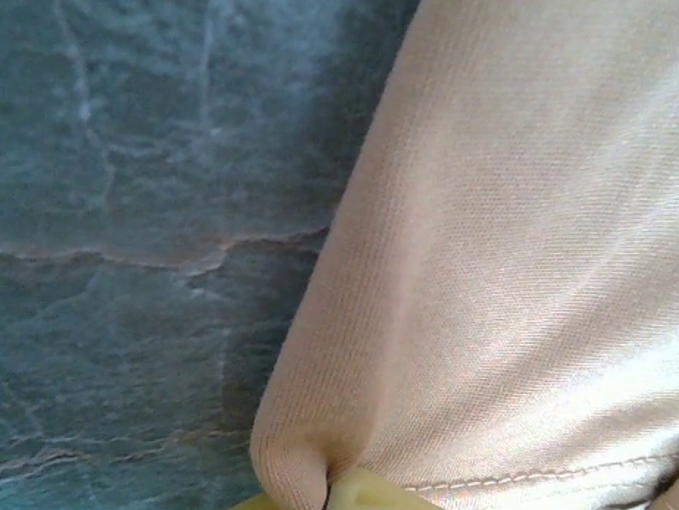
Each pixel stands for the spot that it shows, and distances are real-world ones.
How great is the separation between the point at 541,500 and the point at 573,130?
86 mm

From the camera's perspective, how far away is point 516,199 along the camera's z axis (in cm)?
6.8

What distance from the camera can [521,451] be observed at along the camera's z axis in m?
0.104

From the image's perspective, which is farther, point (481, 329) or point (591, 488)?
point (591, 488)

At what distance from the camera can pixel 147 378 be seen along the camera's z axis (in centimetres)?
6.8

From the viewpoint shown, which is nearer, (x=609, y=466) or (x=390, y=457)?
(x=390, y=457)

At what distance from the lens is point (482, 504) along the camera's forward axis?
110 mm

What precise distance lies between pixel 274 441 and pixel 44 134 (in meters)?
0.044

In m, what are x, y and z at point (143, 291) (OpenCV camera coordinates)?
(-0.021, 0.004, 0.060)

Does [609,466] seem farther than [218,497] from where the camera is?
Yes

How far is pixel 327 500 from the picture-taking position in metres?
0.078

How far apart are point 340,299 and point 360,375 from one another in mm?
12

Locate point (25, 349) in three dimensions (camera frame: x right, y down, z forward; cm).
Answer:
(-3.4, 1.0, 5.9)

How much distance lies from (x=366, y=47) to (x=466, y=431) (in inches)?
2.51

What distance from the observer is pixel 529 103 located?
2.40 inches

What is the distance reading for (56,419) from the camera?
0.220 feet

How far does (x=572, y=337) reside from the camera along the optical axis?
0.087 meters

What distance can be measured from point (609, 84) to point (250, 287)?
4.4cm

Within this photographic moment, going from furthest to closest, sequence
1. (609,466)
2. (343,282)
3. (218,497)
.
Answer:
(609,466)
(218,497)
(343,282)

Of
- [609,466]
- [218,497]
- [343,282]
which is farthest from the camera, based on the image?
[609,466]

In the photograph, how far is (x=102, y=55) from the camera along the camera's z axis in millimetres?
45

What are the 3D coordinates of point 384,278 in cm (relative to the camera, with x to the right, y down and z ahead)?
(0.5, 0.3, 6.5)

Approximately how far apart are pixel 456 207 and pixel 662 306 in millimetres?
46
